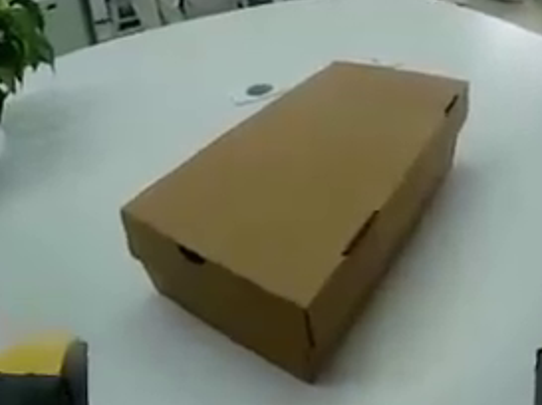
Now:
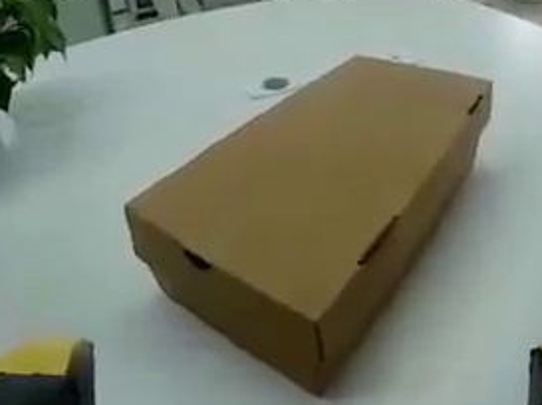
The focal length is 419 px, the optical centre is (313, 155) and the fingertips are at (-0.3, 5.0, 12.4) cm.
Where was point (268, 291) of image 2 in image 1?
[259, 281]
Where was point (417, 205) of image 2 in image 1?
[397, 202]
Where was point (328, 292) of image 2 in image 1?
[316, 280]
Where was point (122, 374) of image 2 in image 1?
[116, 373]
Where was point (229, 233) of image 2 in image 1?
[221, 232]
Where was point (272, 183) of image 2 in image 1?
[260, 183]
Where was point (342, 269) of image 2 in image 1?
[328, 259]
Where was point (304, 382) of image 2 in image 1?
[295, 370]
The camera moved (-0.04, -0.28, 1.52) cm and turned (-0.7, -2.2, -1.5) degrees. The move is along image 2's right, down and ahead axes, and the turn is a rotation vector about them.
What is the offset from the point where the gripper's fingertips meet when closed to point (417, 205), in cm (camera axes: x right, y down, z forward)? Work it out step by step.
Same point in image 1: (397, 202)
Lens distortion: small
With the camera's turn undone = (397, 202) rotated by (0.7, 2.2, 1.5) degrees = (413, 200)
Shift in y = 200 − 205 = -5 px, too small to triangulate
Depth by eye ≈ 25.7 cm
Right of the camera ≈ 6.6 cm
Down from the camera ≈ 3.1 cm
Offset = (right, down, depth) − fingertips = (6.6, 3.1, 25.7) − (-0.3, 5.0, 12.4) = (6.9, -1.9, 13.3) cm
Between the fingers? no
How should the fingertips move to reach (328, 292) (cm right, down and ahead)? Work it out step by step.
Same point in image 1: (316, 280)
Lens distortion: too large to triangulate
Depth by eye ≈ 19.0 cm
Right of the camera ≈ 0.7 cm
Down from the camera ≈ 6.4 cm
Offset = (right, down, depth) − fingertips = (0.7, 6.4, 19.0) − (-0.3, 5.0, 12.4) = (1.0, 1.4, 6.6) cm
Between the fingers? no
